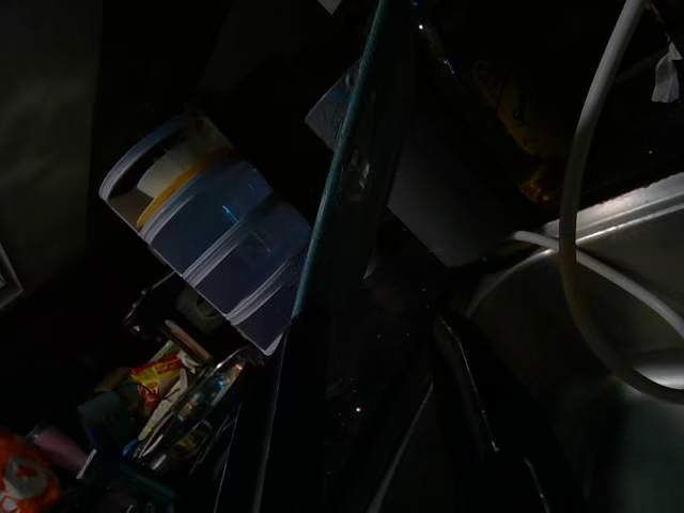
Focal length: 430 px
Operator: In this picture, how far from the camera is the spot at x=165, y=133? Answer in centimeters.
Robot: I'd estimate 66.6 centimeters.
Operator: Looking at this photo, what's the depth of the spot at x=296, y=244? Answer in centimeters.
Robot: Around 73.9 centimeters.
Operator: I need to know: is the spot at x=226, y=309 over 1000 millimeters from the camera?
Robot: Nope.
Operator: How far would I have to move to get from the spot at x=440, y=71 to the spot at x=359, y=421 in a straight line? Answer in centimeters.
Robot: approx 34.8 centimeters
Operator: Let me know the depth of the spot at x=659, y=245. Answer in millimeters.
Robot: Depth: 359 millimeters.
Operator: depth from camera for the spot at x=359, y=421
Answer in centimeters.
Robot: Roughly 41.4 centimeters.
